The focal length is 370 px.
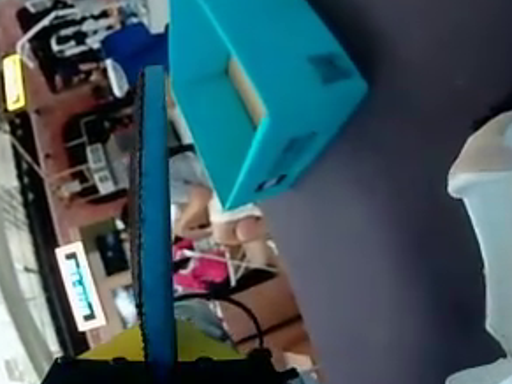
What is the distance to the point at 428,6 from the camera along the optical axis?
0.286 metres

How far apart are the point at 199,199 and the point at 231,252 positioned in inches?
62.79

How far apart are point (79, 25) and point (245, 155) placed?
5209 millimetres

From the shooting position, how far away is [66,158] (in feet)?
20.639

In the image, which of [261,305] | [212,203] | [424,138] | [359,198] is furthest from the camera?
[261,305]

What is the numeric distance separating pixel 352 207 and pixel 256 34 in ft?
0.937

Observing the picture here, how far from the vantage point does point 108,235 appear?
260.23 inches

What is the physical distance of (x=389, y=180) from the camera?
445 millimetres

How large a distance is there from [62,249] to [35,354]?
212.6cm

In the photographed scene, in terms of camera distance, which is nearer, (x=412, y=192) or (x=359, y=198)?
(x=412, y=192)

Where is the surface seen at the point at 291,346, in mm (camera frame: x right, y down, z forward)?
(293, 1080, 2483)

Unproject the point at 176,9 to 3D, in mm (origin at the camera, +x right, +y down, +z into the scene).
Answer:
(-116, -297, 543)

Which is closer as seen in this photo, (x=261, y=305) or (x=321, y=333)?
(x=321, y=333)

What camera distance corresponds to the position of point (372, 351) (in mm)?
608

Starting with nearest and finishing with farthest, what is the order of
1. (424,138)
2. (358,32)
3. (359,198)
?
(424,138), (358,32), (359,198)

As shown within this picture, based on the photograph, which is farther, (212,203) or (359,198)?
(212,203)

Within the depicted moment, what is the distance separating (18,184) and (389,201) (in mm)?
7376

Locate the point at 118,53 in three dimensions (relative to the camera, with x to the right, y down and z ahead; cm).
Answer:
(-125.6, -132.9, 317.6)

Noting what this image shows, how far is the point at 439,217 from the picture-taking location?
0.380 metres

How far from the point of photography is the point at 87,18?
463.0 centimetres

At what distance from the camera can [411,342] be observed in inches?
19.17

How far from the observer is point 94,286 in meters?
6.328

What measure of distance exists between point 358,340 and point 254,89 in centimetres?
51.1
